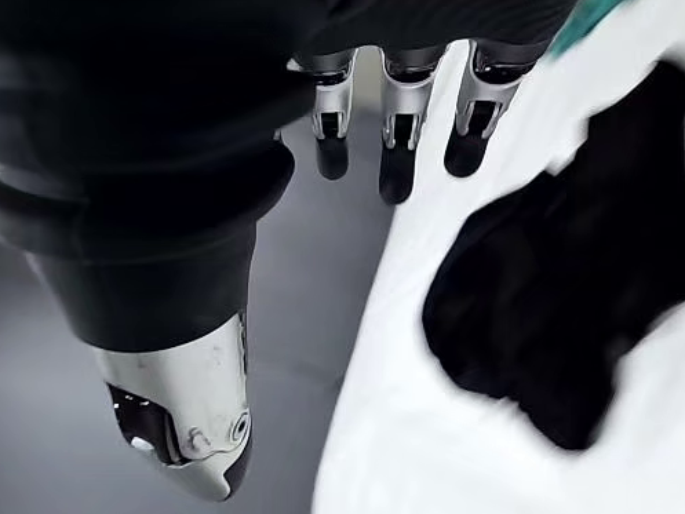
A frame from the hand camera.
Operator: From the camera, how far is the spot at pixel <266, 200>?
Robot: ~6.2 centimeters
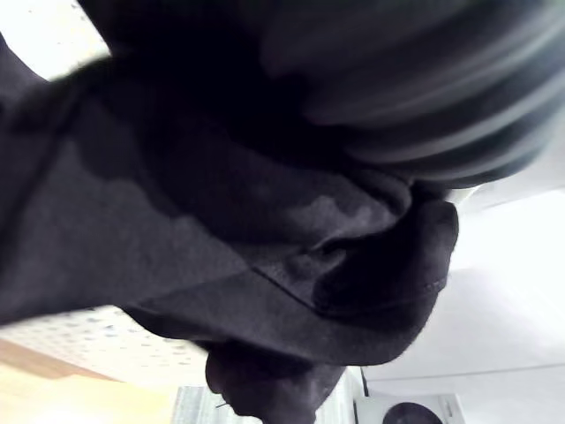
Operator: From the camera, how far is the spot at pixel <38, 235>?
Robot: ~5.0 centimeters
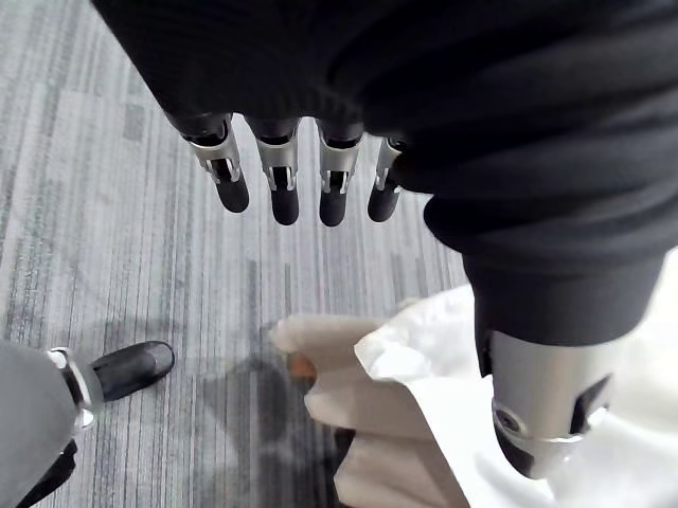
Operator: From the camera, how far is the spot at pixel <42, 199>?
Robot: ~49.3 centimeters
